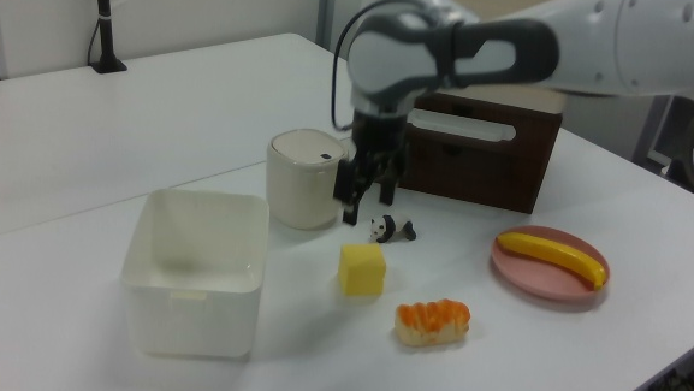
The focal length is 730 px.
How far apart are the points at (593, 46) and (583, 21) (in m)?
0.025
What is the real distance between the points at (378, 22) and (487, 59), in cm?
14.6
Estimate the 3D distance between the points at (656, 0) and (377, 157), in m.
0.455
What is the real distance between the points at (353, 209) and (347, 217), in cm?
1.6
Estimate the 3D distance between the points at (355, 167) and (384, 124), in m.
0.069
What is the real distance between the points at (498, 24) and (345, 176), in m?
0.348
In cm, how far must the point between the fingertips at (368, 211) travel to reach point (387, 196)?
4.4
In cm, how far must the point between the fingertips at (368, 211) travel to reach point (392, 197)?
4.6
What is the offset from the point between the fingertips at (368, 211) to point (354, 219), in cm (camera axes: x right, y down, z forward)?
-2.4, 1.2, -4.2
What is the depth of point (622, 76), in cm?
66.9
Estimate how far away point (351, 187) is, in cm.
100.0
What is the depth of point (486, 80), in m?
0.735
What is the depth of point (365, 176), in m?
1.031
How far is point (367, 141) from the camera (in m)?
0.996
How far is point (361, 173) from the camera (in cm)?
103.3
